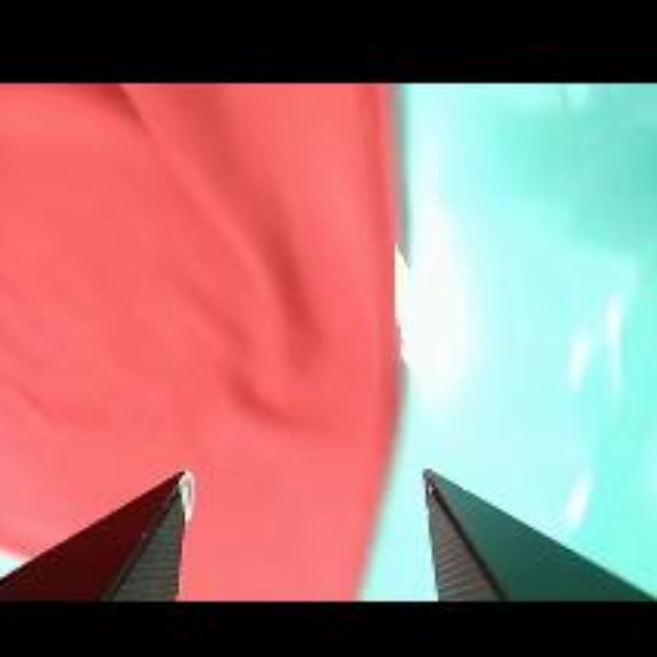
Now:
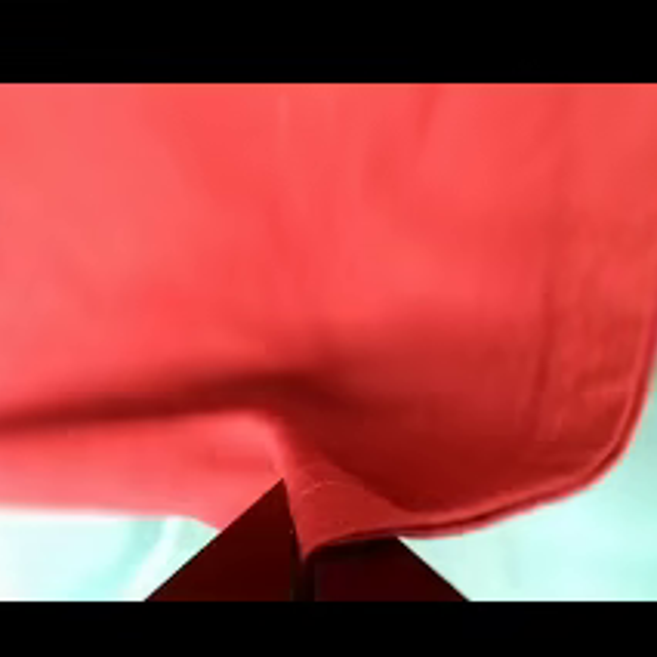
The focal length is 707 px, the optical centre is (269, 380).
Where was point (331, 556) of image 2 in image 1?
on the gripper
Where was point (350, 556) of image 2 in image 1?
on the gripper
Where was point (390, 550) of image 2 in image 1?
on the gripper
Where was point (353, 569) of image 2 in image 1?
on the gripper
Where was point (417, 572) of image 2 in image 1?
on the gripper
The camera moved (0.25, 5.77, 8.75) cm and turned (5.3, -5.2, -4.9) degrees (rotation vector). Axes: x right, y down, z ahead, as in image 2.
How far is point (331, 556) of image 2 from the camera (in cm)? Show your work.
Same point in image 1: it moves with the camera, so can't triangulate
Depth by eye ≈ 11.9 cm
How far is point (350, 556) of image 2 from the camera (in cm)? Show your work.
Same point in image 1: it moves with the camera, so can't triangulate
Depth by eye ≈ 11.8 cm
